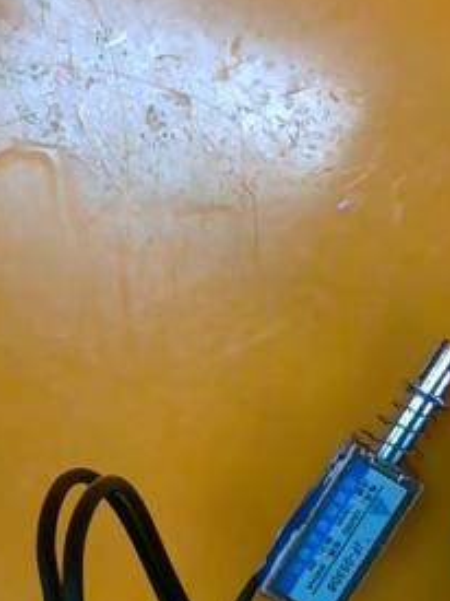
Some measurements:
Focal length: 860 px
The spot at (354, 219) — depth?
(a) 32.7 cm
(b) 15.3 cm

(b) 15.3 cm

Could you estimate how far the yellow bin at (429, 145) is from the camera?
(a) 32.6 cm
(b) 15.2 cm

(b) 15.2 cm

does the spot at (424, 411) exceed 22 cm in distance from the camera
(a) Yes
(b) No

(b) No

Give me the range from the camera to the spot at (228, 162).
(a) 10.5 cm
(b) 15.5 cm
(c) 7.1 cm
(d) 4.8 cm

(b) 15.5 cm

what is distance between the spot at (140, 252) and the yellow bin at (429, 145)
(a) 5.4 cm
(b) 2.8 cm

(a) 5.4 cm

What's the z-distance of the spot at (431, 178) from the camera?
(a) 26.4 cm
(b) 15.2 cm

(b) 15.2 cm

